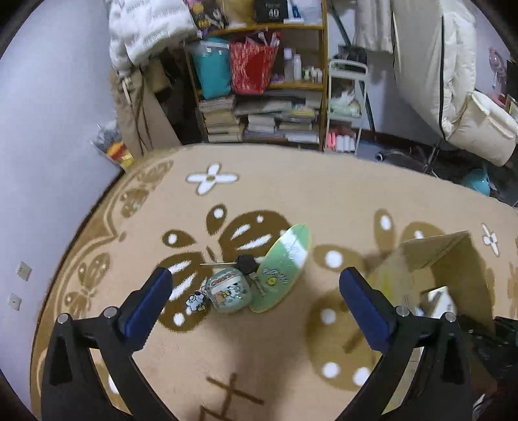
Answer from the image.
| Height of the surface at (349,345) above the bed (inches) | 0.0 |
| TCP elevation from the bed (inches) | 5.8 |
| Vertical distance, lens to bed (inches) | 10.6 |
